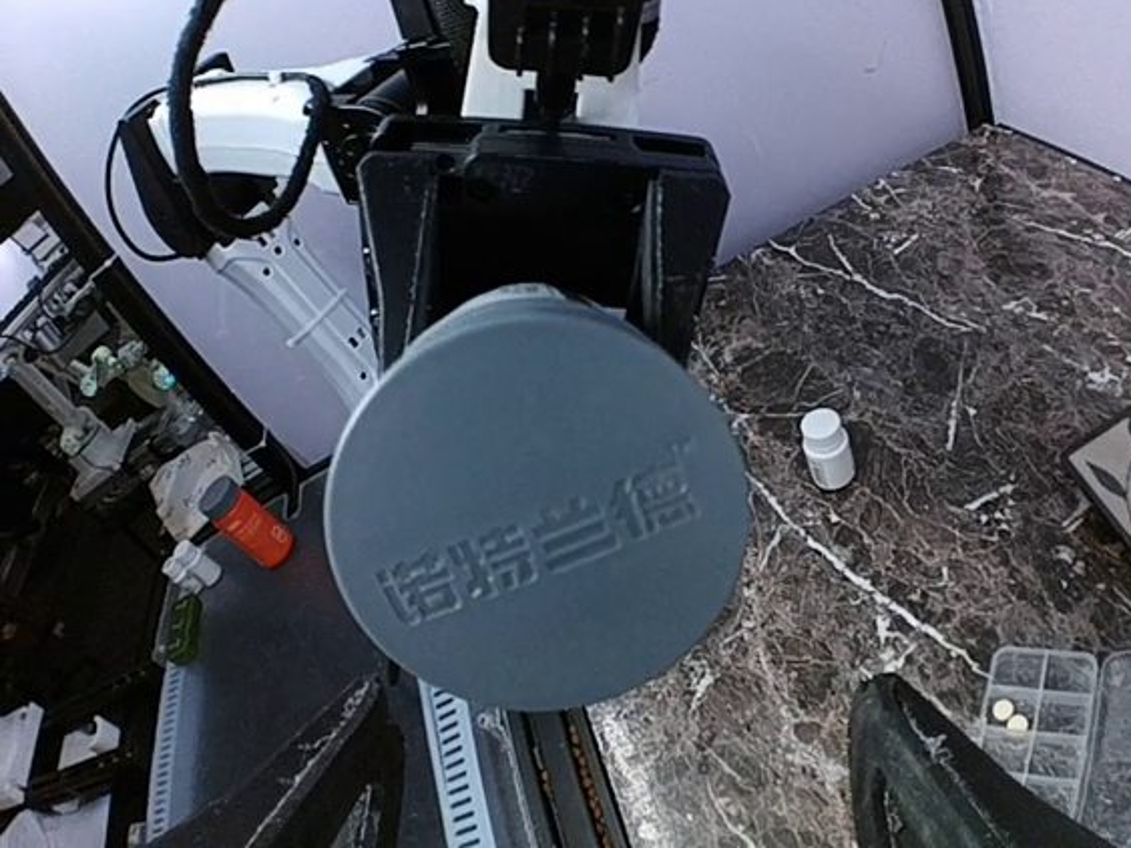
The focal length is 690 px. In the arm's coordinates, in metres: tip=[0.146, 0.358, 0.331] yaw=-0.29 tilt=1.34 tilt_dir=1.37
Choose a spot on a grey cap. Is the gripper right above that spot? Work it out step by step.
Grey cap: at (537, 501)
Where the gripper would land: (626, 716)
Gap right in the image ≈ 0.005 m (as if seen from straight overhead; perspective puts the point's pixel left of the landing spot)
Gap up in the image ≈ 0.010 m
Image right, in the arm's axes = (cos(yaw), sin(yaw)) = (cos(-0.29), sin(-0.29)) = (0.958, -0.286)
Image up, in the arm's axes = (-sin(yaw), cos(yaw)) = (0.286, 0.958)
Move = gap right × image right + gap up × image up = 0.005 × (0.958, -0.286) + 0.010 × (0.286, 0.958) = (0.008, 0.008) m
Target = tip + move = (0.146, 0.358) + (0.008, 0.008) = (0.154, 0.366) m
Distance to move = √(0.008² + 0.008²) = 0.011 m
Lined up (within 0.02 m)? 0.011 < 0.02, so yes
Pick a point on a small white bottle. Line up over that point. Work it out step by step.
Small white bottle: at (828, 447)
Where the gripper would land: (626, 716)
Gap right in the image ≈ 0.042 m
Gap up in the image ≈ 0.284 m
Image right, in the arm's axes = (cos(yaw), sin(yaw)) = (cos(-0.29), sin(-0.29)) = (0.958, -0.286)
Image up, in the arm's axes = (-sin(yaw), cos(yaw)) = (0.286, 0.958)
Move = gap right × image right + gap up × image up = 0.042 × (0.958, -0.286) + 0.284 × (0.286, 0.958) = (0.121, 0.260) m
Target = tip + move = (0.146, 0.358) + (0.121, 0.260) = (0.267, 0.618) m
Distance to move = √(0.121² + 0.260²) = 0.287 m
Lined up before the move (within 0.02 m)? 0.287 ≥ 0.02, so no
